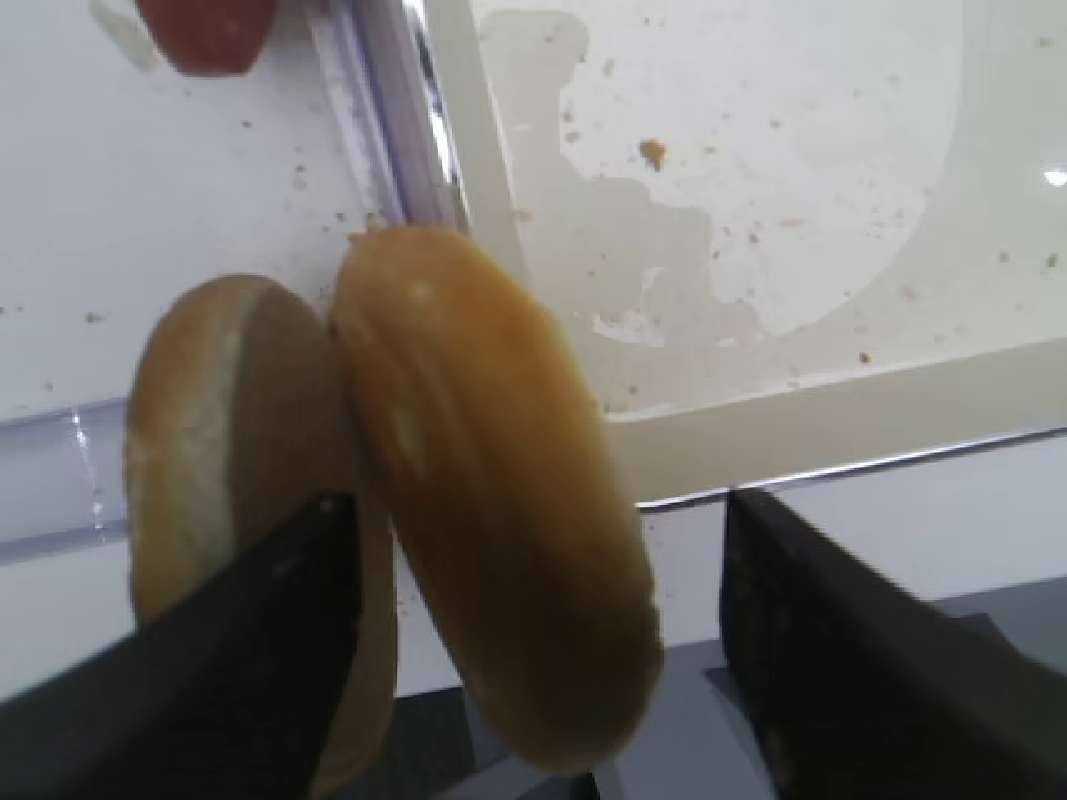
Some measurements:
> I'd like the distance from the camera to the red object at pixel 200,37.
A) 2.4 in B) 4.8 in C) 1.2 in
B)
